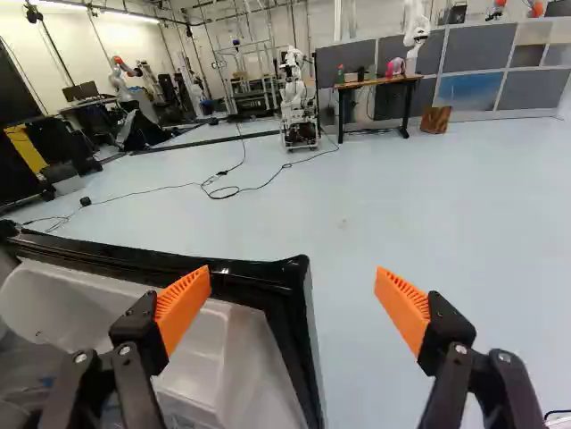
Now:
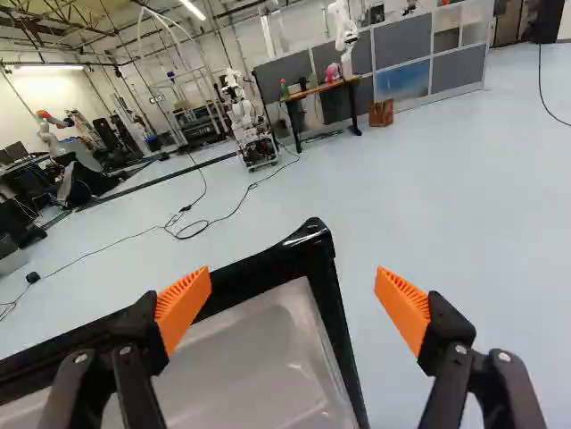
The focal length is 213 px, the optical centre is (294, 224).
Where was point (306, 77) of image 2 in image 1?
[366, 67]
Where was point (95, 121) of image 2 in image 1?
[160, 76]
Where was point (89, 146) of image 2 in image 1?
[151, 98]
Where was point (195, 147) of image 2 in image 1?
[244, 118]
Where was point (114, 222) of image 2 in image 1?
[160, 171]
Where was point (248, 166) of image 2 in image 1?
[287, 146]
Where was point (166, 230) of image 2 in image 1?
[202, 187]
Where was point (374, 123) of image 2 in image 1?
[425, 128]
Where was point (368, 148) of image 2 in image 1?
[412, 152]
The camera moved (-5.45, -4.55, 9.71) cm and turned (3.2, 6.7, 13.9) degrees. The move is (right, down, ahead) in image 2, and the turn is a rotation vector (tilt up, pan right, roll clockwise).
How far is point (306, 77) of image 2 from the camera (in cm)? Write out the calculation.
Same point in image 1: (366, 67)
Lens distortion: small
Corrected for the turn = (366, 67) rotated by (-3.2, -6.7, -13.9) degrees = (302, 79)
Shift in x = 302 - 306 = -4 px, too small to triangulate
Depth ≈ 305.8 cm
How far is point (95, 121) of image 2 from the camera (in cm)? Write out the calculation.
Same point in image 1: (160, 76)
Lens distortion: too large to triangulate
Depth ≈ 633.1 cm
